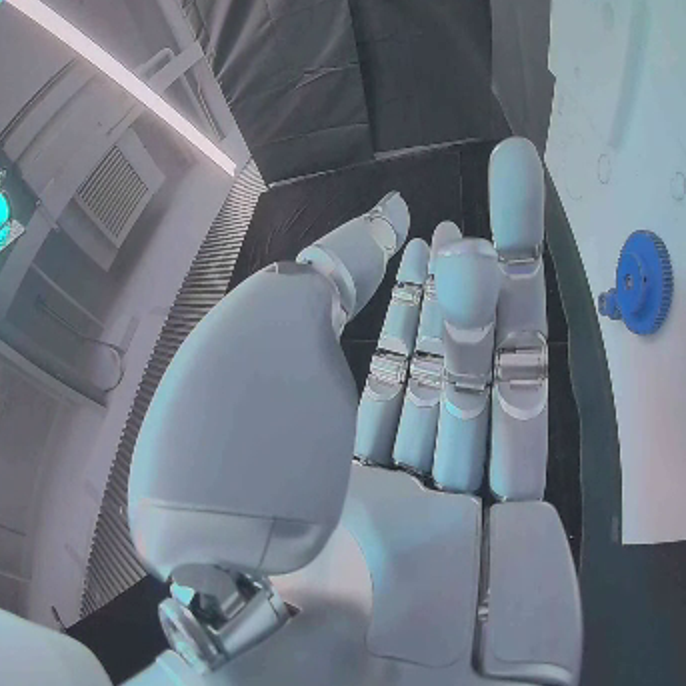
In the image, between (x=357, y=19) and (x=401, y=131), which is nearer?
(x=357, y=19)

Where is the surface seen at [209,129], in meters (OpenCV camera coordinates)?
(-1.156, -1.443, 1.836)

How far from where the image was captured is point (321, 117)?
3.333 feet

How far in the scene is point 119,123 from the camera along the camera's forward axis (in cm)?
91.2

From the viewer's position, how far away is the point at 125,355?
1.14 meters

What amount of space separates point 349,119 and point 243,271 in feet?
2.34

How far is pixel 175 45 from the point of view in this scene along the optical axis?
54.94 inches

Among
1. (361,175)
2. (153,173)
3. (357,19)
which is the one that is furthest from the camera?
(153,173)

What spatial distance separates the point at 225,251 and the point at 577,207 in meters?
1.35

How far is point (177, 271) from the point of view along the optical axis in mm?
1367

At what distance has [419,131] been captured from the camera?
1.00 metres

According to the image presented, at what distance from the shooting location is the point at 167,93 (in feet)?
4.54

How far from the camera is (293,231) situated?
1.10m

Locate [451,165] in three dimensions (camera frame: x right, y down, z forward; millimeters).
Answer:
(448, -576, 954)

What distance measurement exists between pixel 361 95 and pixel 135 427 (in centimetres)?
150.2

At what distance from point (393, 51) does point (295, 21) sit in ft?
1.28

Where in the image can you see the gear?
(645, 281)

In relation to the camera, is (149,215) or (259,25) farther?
(149,215)
